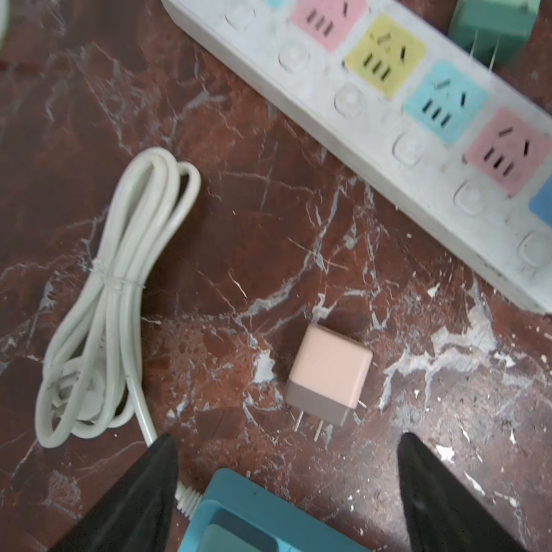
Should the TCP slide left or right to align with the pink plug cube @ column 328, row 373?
Right.

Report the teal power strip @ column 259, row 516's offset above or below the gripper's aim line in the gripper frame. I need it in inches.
Down 4.4 inches.

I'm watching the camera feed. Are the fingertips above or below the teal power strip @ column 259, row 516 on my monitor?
Above.

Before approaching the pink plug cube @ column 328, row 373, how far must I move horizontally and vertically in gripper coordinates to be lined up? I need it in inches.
Right 1.0 inches, down 1.5 inches.

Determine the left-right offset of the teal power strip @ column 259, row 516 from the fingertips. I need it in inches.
Left 0.6 inches.

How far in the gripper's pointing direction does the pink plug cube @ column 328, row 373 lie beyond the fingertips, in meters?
0.072 meters.

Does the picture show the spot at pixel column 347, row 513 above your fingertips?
No.

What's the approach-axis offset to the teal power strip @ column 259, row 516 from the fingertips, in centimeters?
4.2 centimeters.

